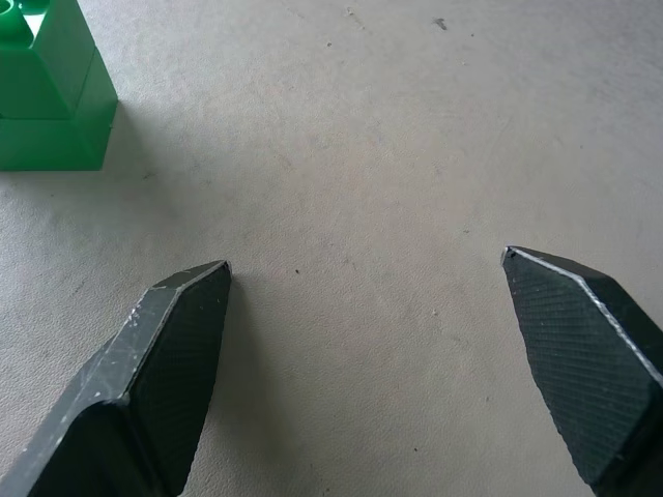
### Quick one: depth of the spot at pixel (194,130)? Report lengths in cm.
12.7cm.

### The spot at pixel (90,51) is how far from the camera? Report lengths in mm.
111mm.

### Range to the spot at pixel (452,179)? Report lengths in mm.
128mm.

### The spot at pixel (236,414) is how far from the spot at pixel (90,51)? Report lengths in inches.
4.1in.

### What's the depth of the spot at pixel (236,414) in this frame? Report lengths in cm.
8.7cm.

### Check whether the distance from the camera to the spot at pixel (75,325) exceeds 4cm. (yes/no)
Yes.

